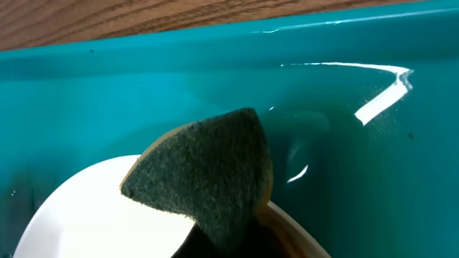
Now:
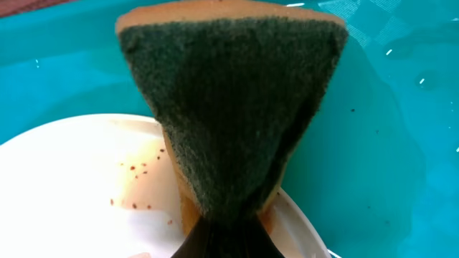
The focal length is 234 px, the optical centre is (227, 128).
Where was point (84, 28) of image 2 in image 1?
[187, 51]
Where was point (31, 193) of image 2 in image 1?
[111, 197]
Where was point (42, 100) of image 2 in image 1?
[136, 110]
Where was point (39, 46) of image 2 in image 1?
[144, 62]
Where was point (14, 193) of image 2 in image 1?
[99, 192]
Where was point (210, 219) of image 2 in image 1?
on the gripper
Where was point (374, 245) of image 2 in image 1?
out of view
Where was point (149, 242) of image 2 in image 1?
out of view
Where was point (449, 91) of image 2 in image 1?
out of view
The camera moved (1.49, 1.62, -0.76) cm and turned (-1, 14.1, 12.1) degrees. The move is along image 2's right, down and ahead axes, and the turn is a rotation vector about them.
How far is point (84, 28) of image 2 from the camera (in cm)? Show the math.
Match in image 1: (187, 51)
Lens distortion: small
Without the rotation = (187, 51) rotated by (1, -14.1, -12.1) degrees = (106, 57)
Shift in y = 57 - 28 = 29 px
Pixels from centre = 57 - 128 = -71 px
Depth = (focal length · move down - pixels from centre · move ahead) / shift = (234 · 1.62 - (-71) · (-0.76)) / 29 = (379.08 - 53.96) / 29 = 325.12 / 29 = 11.2 cm
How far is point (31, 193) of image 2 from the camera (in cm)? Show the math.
Match in image 1: (111, 197)
Lens distortion: small
Without the rotation = (111, 197) rotated by (1, -14.1, -12.1) degrees = (50, 237)
Shift in y = 237 - 193 = 44 px
Pixels from centre = 237 - 128 = 109 px
Depth = (focal length · move down - pixels from centre · move ahead) / shift = (234 · 1.62 - 109 · (-0.76)) / 44 = (379.08 - (-82.84)) / 44 = 461.92 / 44 = 10.5 cm
